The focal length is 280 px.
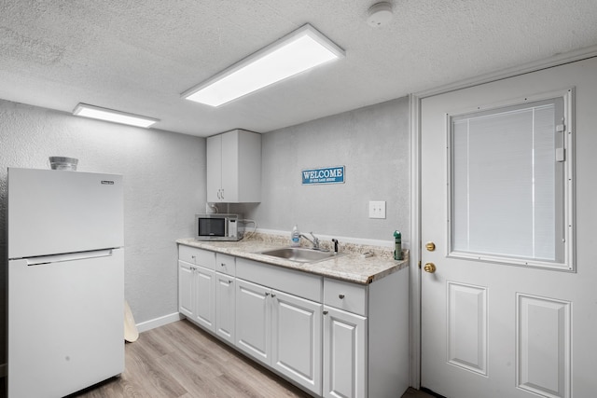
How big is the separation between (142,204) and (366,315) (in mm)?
2591

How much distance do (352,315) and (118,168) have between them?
269cm

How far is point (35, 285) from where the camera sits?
6.31 ft

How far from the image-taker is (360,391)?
1665mm

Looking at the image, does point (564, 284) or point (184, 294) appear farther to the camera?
point (184, 294)

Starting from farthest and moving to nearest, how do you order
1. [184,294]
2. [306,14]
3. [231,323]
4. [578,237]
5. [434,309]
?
1. [184,294]
2. [231,323]
3. [434,309]
4. [578,237]
5. [306,14]

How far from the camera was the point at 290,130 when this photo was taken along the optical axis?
10.1ft

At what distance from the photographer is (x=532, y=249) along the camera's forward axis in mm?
1689

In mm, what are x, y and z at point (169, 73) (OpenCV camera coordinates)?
(-825, -804, 1792)

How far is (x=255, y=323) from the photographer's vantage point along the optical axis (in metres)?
2.33

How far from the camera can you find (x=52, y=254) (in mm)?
1998

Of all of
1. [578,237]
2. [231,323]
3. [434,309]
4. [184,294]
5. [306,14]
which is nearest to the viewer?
[306,14]

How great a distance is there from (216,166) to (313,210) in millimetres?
1392

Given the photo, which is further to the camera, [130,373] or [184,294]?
[184,294]

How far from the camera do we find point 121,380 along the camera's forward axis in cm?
224

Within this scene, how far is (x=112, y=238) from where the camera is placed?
7.42ft

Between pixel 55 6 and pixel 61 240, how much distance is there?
5.05ft

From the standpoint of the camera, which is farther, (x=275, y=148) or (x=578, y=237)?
(x=275, y=148)

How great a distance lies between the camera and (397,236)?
212cm

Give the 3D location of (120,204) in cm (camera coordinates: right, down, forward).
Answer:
(-146, 5, 230)

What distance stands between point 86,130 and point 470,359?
372 centimetres

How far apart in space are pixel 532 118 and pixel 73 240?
3190 millimetres

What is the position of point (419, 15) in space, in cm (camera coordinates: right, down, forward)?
(54, -82, 125)
